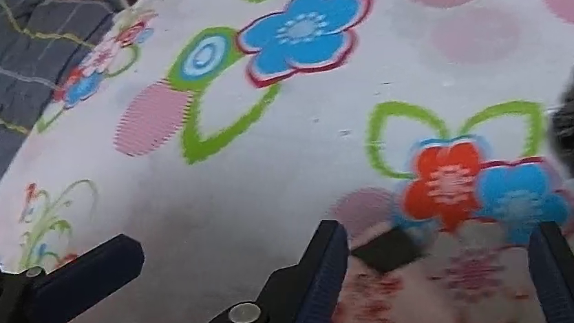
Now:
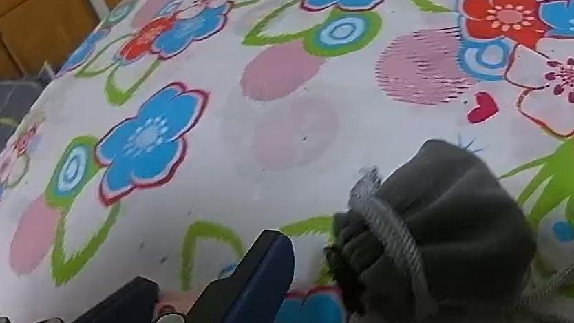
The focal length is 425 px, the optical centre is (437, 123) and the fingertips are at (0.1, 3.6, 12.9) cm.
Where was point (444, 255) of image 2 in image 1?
out of view
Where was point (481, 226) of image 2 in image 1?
out of view
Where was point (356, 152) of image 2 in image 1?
[542, 55]
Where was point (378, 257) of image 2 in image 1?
out of view
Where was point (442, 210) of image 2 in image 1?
out of view
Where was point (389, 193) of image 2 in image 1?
out of view
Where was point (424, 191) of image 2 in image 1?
out of view
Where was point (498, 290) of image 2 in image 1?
out of view
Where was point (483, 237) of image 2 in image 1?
out of view
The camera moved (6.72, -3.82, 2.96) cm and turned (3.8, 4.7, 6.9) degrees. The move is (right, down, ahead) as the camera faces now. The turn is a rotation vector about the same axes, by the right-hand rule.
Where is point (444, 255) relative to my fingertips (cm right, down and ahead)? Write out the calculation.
Same point in image 1: out of view, so can't triangulate
Depth by eye ≈ 11.1 cm
Right of the camera = (x − centre x) × depth ÷ focal length = (444 − 437) × 11.1 ÷ 425 = 0.2 cm
Down from the camera = (y − centre y) × depth ÷ focal length = (255 − 123) × 11.1 ÷ 425 = 3.4 cm
From the fingertips = (right, down, depth) − fingertips = (0.2, 3.4, 11.1) − (0.1, 3.6, 12.9) = (0.1, -0.2, -1.8) cm
Is that point where the fingertips would close? yes
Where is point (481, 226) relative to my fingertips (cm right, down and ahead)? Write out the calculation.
Same point in image 1: out of view, so can't triangulate
Depth by eye ≈ 11.8 cm
Right of the camera = (x − centre x) × depth ÷ focal length = (481 − 437) × 11.8 ÷ 425 = 1.2 cm
Down from the camera = (y − centre y) × depth ÷ focal length = (226 − 123) × 11.8 ÷ 425 = 2.9 cm
From the fingertips = (right, down, depth) − fingertips = (1.2, 2.9, 11.8) − (0.1, 3.6, 12.9) = (1.1, -0.7, -1.1) cm
Is that point where the fingertips would close? yes
